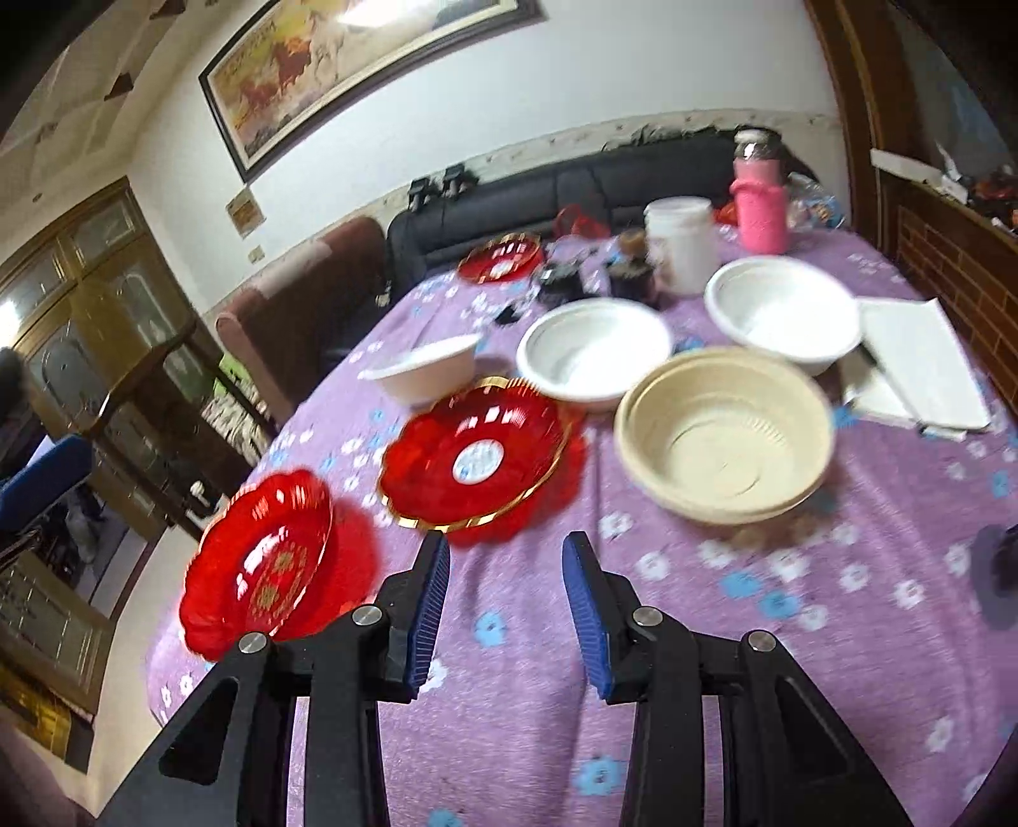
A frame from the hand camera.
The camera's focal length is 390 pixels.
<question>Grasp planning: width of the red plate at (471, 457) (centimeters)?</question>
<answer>15.8 cm</answer>
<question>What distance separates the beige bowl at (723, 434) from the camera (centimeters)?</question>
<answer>25.9 cm</answer>
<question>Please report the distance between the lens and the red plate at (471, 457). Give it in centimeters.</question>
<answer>33.9 cm</answer>
